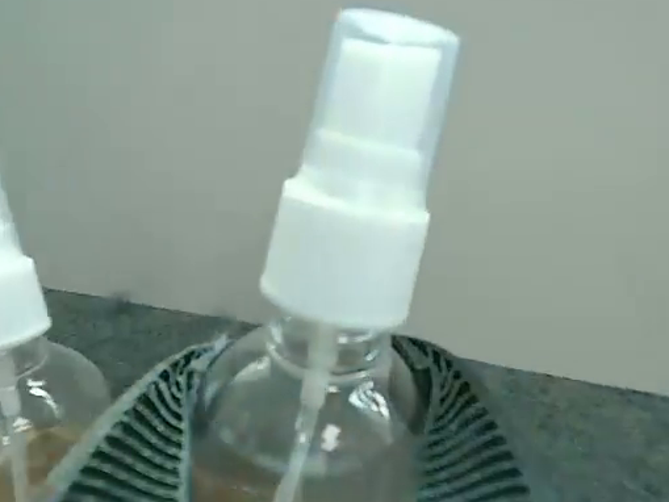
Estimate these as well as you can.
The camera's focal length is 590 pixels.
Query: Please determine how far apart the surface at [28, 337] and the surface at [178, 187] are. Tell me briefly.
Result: Best guess: 175 millimetres.
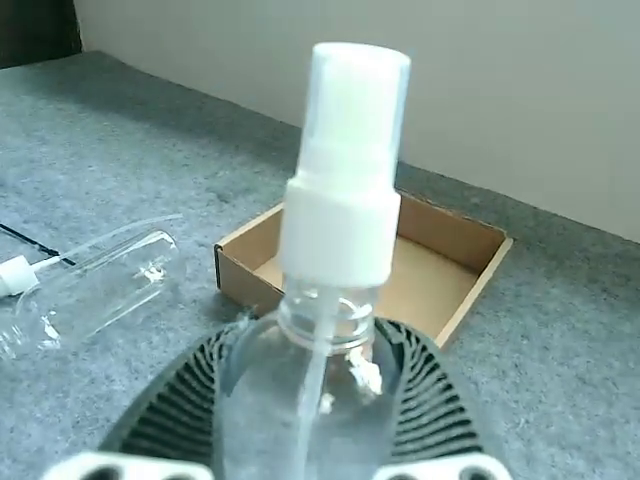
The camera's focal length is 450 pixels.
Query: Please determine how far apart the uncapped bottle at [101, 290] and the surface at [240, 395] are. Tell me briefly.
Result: Best guess: 250 millimetres.
